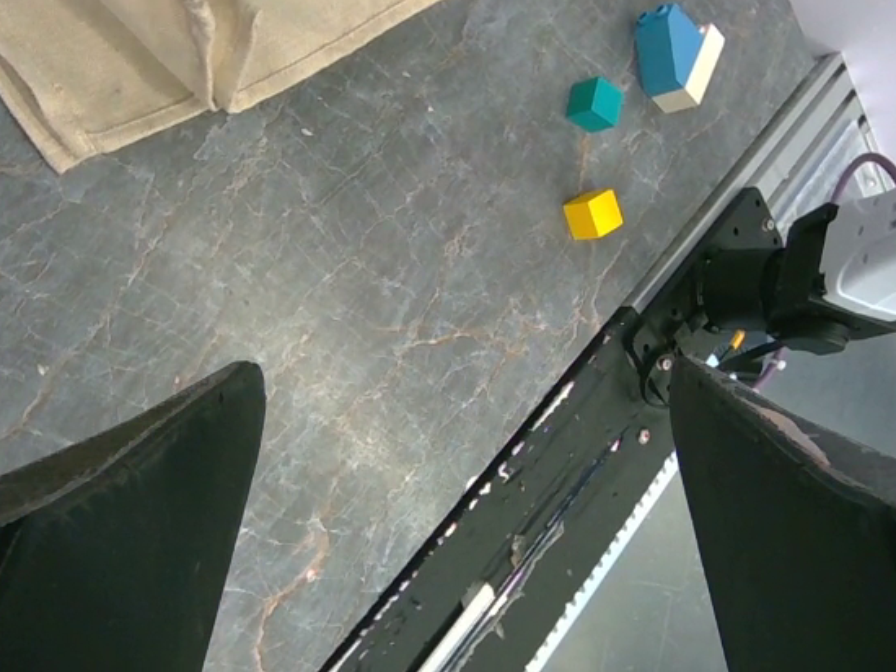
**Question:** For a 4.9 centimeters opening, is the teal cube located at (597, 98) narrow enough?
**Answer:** Yes.

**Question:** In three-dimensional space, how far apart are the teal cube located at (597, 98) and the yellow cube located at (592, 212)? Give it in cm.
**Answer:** 8 centimeters.

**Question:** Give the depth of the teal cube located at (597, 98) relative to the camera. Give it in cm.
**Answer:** 46 centimeters.

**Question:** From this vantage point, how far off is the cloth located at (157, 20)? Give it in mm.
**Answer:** 315 millimeters.

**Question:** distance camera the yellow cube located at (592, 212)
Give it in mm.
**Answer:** 461 millimeters.

